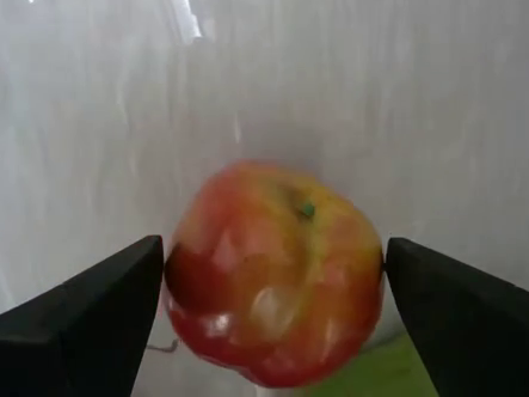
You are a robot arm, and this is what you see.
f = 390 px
- What would you say the width of the red-yellow apple is?
- 2.3 in
